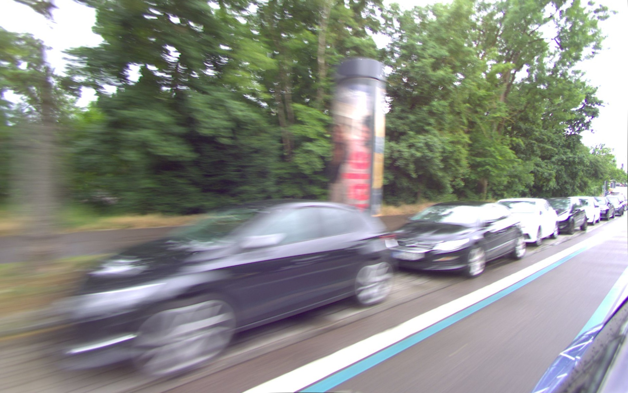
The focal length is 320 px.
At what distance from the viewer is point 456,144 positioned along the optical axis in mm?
18052

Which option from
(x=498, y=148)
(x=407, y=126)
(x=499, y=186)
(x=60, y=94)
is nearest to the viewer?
(x=60, y=94)

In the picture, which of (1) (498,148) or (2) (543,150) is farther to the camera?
(2) (543,150)

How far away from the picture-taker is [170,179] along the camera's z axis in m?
10.6

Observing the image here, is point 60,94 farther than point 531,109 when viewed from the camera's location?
No

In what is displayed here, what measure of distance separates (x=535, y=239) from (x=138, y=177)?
40.5 ft

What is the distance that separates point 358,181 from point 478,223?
10.3 feet

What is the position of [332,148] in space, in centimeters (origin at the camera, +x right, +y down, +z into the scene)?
(65, -121, 932)

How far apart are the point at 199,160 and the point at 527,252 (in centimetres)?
1047

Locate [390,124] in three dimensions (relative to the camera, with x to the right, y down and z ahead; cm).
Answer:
(415, -335, 1671)

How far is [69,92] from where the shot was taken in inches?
177

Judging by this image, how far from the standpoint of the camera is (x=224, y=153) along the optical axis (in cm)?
1206

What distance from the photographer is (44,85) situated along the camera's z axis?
174 inches

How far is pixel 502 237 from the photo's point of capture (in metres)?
7.09

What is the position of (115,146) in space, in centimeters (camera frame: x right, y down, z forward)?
(-635, -146, 1064)

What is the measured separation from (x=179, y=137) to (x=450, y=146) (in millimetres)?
14450

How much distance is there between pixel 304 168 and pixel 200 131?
443cm

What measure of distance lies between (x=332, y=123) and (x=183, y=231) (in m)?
5.95

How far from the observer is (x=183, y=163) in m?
10.4

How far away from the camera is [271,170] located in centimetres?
1296

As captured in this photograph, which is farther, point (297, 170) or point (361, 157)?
point (297, 170)

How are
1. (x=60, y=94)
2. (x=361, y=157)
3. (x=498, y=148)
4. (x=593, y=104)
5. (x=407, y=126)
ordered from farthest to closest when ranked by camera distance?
(x=593, y=104) → (x=498, y=148) → (x=407, y=126) → (x=361, y=157) → (x=60, y=94)

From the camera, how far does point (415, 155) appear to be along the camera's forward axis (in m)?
16.0
